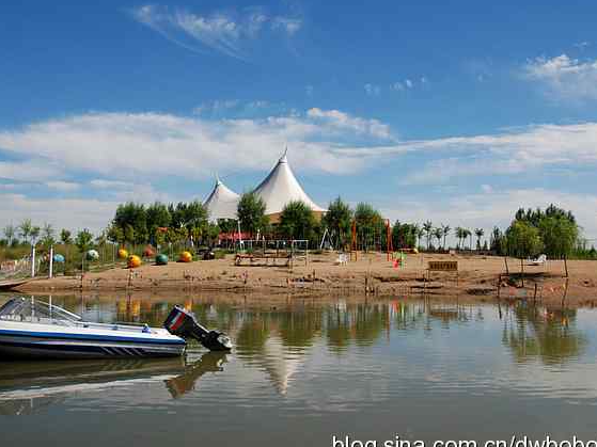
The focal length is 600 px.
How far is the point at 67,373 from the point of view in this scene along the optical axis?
528 inches

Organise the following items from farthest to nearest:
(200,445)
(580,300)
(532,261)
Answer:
(532,261) → (580,300) → (200,445)

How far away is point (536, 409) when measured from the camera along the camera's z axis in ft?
35.6

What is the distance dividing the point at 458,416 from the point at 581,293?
2673cm

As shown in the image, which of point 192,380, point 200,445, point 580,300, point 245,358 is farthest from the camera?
point 580,300

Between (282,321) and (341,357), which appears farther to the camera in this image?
(282,321)

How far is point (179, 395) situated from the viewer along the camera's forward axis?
1170 cm

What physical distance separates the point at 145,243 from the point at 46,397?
54.3 meters

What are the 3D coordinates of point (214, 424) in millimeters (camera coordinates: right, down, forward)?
(-1355, 3222, 9725)

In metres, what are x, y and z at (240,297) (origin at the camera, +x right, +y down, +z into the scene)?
(-3.15, 4.02, 33.01)

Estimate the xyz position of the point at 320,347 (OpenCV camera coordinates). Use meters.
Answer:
(0.63, 3.50, 17.14)

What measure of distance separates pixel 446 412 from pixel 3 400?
8.04 meters

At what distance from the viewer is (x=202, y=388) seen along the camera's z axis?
39.8 ft

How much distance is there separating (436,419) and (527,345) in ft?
29.4

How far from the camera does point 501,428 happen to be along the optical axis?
9764 millimetres

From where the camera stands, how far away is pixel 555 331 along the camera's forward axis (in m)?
21.0

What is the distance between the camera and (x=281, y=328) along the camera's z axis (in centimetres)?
2104

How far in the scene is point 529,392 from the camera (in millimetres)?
12132

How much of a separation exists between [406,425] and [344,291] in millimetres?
25298

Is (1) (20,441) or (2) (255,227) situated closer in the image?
(1) (20,441)

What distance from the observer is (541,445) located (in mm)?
9073

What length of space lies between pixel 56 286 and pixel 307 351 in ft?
76.6

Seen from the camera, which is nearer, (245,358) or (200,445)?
(200,445)
